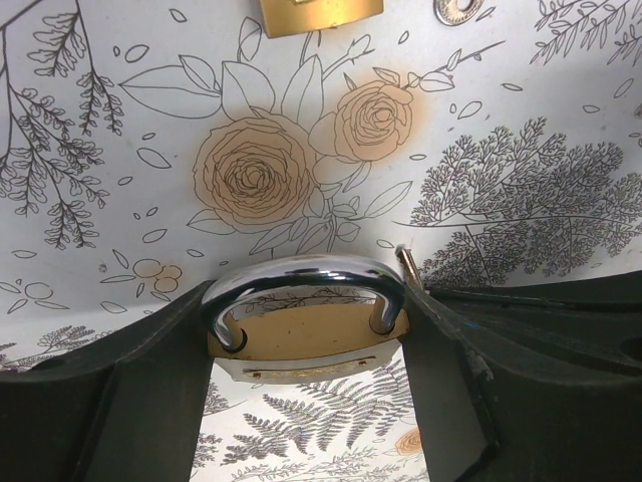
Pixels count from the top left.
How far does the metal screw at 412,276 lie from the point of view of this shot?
Along the camera's viewing axis, the metal screw at 412,276 is 166 mm out.
